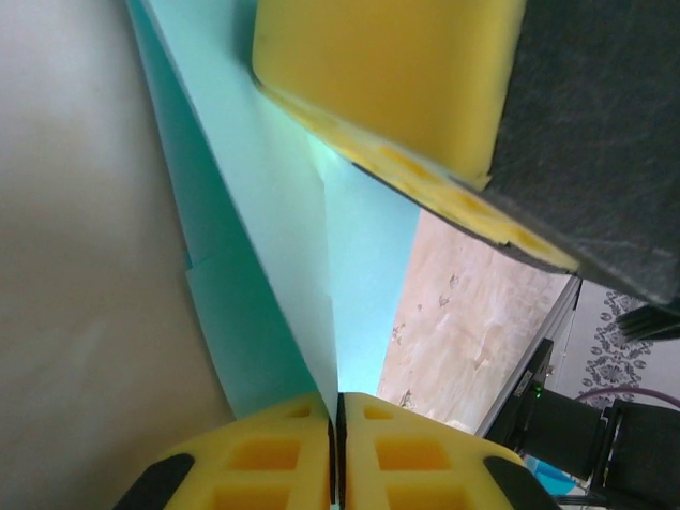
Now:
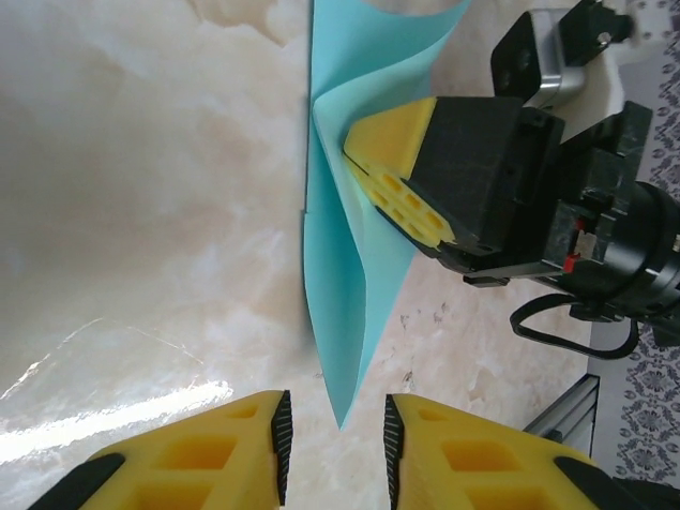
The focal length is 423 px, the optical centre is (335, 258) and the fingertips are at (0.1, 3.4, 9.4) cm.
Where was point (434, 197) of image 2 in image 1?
[550, 226]
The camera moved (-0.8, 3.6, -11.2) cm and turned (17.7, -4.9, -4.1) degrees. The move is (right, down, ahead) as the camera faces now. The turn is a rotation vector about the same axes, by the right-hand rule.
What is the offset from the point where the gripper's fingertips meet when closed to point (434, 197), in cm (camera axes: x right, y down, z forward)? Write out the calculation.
In image 1: (550, 226)
Lens distortion: small
With the camera's turn undone = (550, 226) rotated by (-17.7, 4.9, 4.1) degrees = (603, 379)
Disparity in y = 379 − 197 = 182 px
Pixels from centre = 379 − 258 = 121 px
Depth = (focal length × move down − pixels from centre × move ahead) / disparity = (423 × 3.6 − 121 × (-11.2)) / 182 = (1522.8 − (-1355.2)) / 182 = 2878 / 182 = 15.8 cm
Right of the camera = (x − centre x) × depth / focal length = (434 − 335) × 15.8 / 423 = 3.7 cm
Down from the camera = (y − centre y) × depth / focal length = (197 − 258) × 15.8 / 423 = -2.3 cm
From the fingertips = (right, down, depth) − fingertips = (3.7, -2.3, 15.8) − (0.1, 3.4, 9.4) = (3.6, -5.7, 6.4) cm
If I closed now, would that point be between the fingertips? no
